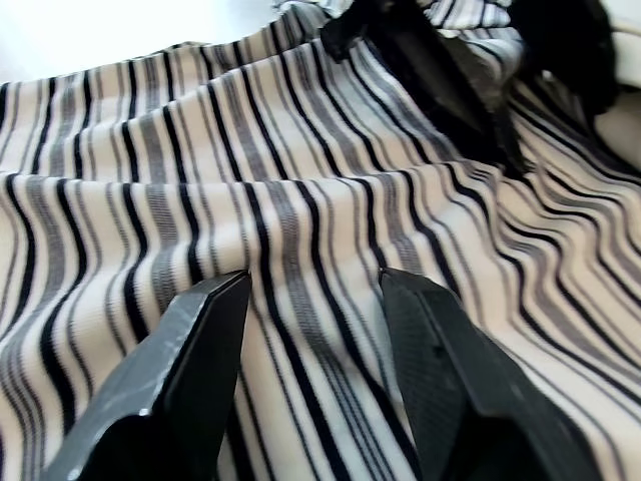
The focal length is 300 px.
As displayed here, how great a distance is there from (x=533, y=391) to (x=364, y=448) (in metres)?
0.050

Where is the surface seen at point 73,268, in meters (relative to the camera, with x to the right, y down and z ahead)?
(-0.080, 0.003, 0.099)

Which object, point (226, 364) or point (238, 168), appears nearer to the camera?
point (226, 364)

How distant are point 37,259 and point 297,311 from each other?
0.088m

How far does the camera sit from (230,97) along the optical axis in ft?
0.481

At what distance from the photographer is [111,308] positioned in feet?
0.286

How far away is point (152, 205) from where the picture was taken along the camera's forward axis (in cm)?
10.8

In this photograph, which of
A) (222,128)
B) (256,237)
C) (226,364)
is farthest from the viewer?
(222,128)

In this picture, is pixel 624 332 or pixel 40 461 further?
pixel 624 332

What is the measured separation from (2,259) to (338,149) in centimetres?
12.9

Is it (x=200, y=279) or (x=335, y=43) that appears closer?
(x=200, y=279)

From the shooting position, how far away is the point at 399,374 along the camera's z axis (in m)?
0.079

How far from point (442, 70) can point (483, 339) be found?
0.357 feet

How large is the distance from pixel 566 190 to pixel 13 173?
0.224m

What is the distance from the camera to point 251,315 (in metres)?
0.098

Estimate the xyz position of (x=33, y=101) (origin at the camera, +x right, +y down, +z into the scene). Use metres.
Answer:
(-0.139, -0.076, 0.144)

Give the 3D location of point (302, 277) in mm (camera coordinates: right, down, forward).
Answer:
(-6, 7, 106)

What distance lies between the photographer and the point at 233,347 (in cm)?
7.7

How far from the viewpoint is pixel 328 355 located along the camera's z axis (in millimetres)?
96

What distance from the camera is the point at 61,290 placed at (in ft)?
0.309

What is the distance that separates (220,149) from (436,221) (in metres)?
0.098

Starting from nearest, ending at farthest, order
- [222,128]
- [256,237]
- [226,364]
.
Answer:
[226,364], [256,237], [222,128]

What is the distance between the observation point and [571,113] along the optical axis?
151mm
